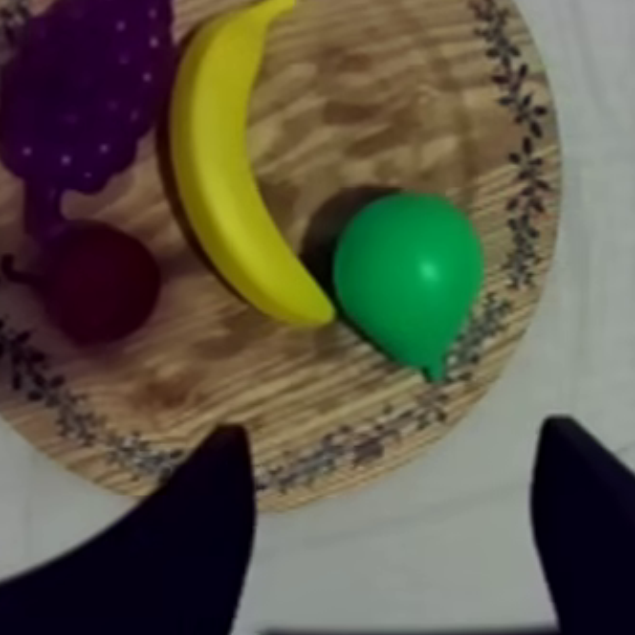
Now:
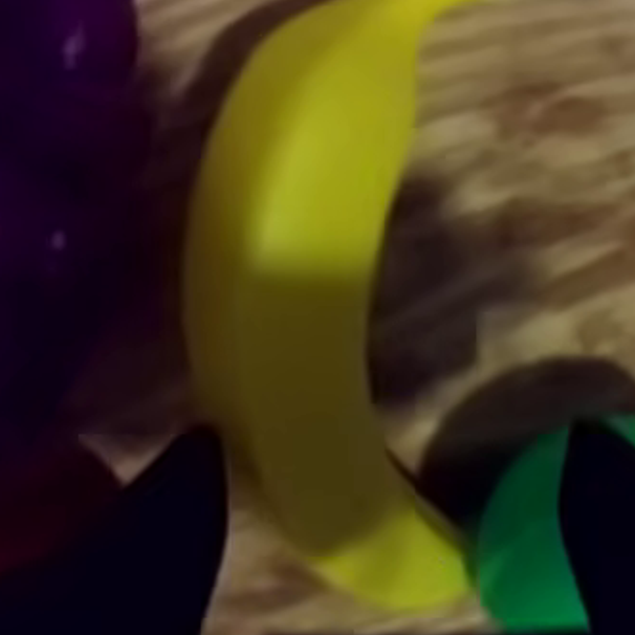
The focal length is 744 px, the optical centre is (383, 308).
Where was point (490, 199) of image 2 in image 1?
[317, 102]
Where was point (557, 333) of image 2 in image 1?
[364, 171]
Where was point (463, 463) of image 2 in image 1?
[325, 249]
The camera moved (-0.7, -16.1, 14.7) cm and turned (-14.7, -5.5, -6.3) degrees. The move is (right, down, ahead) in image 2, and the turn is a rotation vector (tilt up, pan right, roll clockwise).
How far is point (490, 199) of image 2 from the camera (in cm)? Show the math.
Same point in image 1: (317, 102)
Lens distortion: too large to triangulate
Depth ≈ 16.3 cm
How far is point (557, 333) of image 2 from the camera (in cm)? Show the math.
Same point in image 1: (364, 171)
Lens distortion: small
Corrected for the turn = (364, 171) rotated by (14.7, 5.5, 6.3) degrees = (465, -39)
Disparity in y = -39 − 333 = -372 px
Pixels from centre = -39 − 308 = -347 px
Depth = (focal length × move down − pixels from centre × move ahead) ÷ disparity = (744 × (-16.1) − (-347) × 14.7) ÷ (-372) = (-11978.4 − (-5100.9)) ÷ (-372) = -6877.5 ÷ (-372) = 18.5 cm
